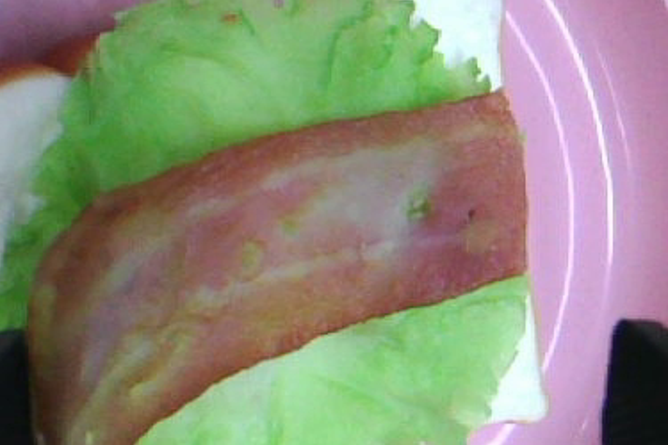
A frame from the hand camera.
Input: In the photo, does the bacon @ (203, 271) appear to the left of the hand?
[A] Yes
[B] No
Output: A
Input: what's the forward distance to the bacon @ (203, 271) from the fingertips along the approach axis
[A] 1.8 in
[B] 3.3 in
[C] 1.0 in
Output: C
